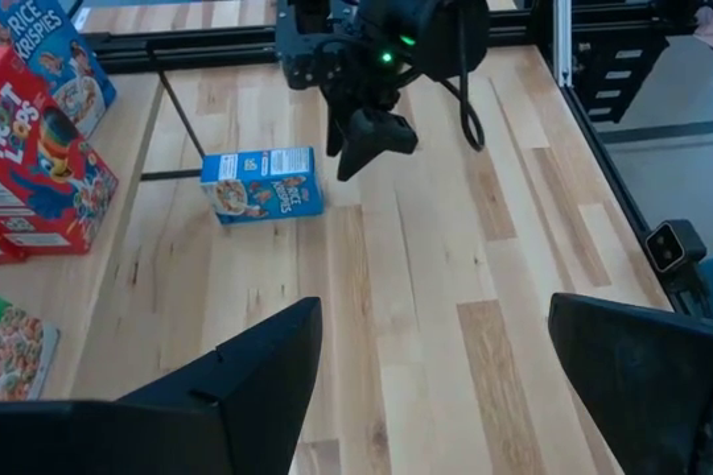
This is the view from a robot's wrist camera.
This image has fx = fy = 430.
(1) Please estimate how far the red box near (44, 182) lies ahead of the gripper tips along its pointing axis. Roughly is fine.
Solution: 17 cm.
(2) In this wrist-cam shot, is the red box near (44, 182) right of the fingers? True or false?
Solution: False.
